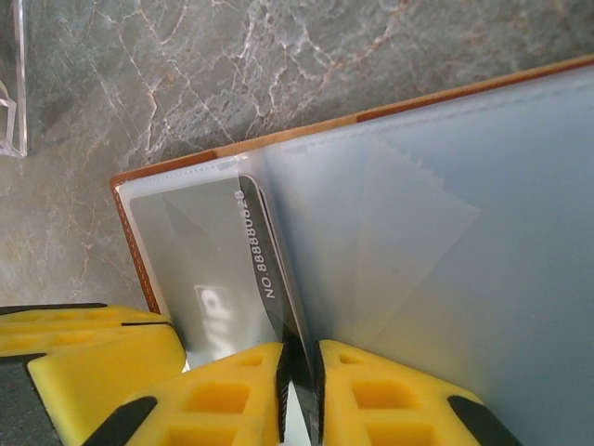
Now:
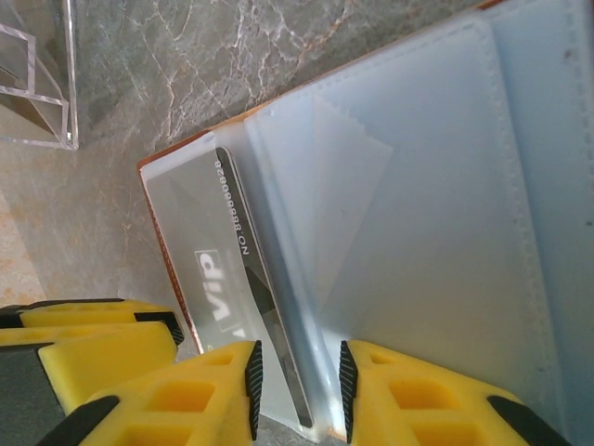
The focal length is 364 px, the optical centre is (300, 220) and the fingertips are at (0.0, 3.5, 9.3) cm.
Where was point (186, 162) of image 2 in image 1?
[190, 186]
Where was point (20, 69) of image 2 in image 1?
out of view
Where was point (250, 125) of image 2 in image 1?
[272, 155]
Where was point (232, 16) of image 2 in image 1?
[239, 22]
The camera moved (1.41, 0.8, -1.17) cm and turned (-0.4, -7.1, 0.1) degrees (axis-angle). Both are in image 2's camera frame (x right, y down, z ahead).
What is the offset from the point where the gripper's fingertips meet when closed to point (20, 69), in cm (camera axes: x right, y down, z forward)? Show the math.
Same point in image 1: out of view, so can't triangulate
Depth by eye: about 16.9 cm
Right of the camera: about -13.2 cm
Down from the camera: about -7.1 cm
Offset = (right, down, depth) - fingertips = (-13.2, -7.1, 16.9) - (0.0, 3.5, 9.3) = (-13.2, -10.6, 7.6) cm
Is that point where the fingertips would close? no
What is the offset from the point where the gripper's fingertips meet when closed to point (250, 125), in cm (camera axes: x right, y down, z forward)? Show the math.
Same point in image 1: (272, 155)
Lens distortion: small
Without the rotation = (272, 155) rotated by (0.4, 7.1, -0.1) degrees = (317, 153)
Shift in x = 317 - 250 = 67 px
Pixels from centre = 317 - 300 = 17 px
Depth = (focal length * move right - pixels from centre * move ahead) / shift = (364 * 1.41 - 17 * (-1.17)) / 67 = (513.24 - (-19.89)) / 67 = 533.13 / 67 = 8.0 cm
Right of the camera = (x - centre x) * depth / focal length = (250 - 300) * 8.0 / 364 = -1.1 cm
Down from the camera = (y - centre y) * depth / focal length = (125 - 220) * 8.0 / 364 = -2.1 cm
Offset = (right, down, depth) - fingertips = (-1.1, -2.1, 8.0) - (0.0, 3.5, 9.3) = (-1.1, -5.6, -1.3) cm
Is that point where the fingertips would close? no
